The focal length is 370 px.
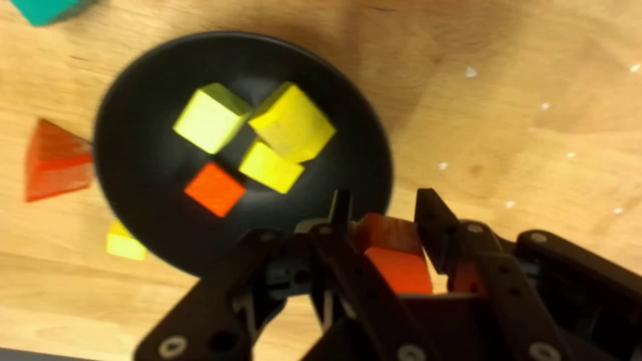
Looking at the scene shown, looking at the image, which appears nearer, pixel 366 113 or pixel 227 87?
pixel 366 113

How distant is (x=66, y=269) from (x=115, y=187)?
17.6cm

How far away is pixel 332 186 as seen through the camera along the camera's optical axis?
0.273 metres

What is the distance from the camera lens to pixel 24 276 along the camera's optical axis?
339mm

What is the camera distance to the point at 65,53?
235 millimetres

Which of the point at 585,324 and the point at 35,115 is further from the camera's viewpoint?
the point at 35,115

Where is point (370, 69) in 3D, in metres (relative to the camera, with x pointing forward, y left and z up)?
(0.245, -0.032, 0.076)

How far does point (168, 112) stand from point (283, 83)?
0.252ft

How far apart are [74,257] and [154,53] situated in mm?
244

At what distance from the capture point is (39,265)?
1.090ft

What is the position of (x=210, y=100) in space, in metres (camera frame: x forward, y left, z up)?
(0.221, 0.067, 0.049)

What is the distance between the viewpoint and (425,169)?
0.287 metres

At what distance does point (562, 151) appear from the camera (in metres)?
0.281

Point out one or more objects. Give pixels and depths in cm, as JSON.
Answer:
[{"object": "red block", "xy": [401, 271], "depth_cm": 13.7}, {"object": "red-orange block", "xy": [215, 189], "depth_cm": 26.6}]

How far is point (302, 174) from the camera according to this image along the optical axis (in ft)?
0.926

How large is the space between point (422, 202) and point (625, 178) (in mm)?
242

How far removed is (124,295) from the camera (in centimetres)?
35.4

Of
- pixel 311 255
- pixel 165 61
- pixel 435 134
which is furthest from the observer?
pixel 435 134
